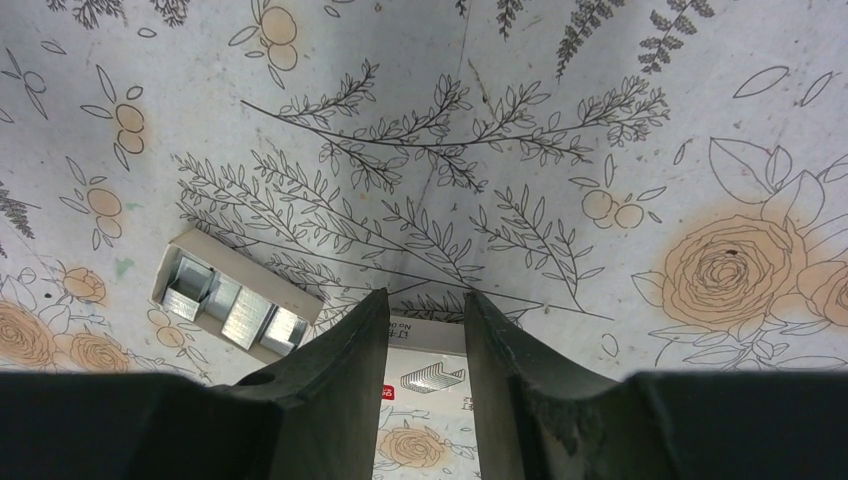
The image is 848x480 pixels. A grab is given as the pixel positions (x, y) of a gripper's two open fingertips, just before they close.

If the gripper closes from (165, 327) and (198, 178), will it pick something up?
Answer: Yes

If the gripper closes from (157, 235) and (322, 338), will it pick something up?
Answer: Yes

